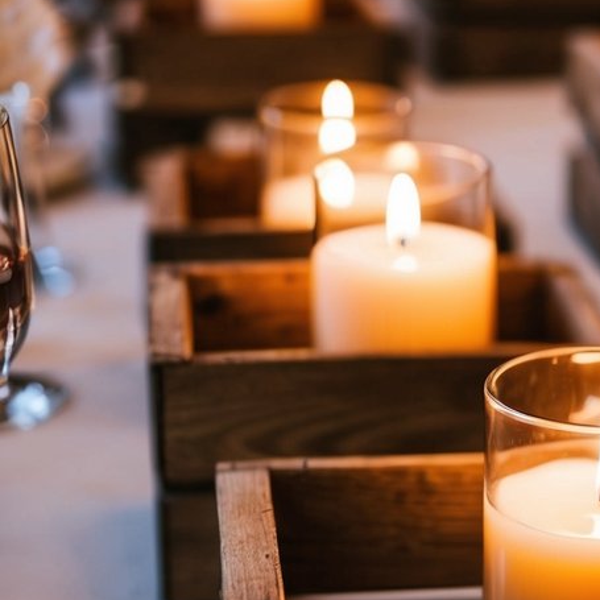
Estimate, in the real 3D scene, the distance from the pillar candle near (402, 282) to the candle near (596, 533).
23 centimeters.

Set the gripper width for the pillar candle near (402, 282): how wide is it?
7 centimeters.

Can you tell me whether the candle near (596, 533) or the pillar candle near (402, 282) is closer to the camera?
The candle.

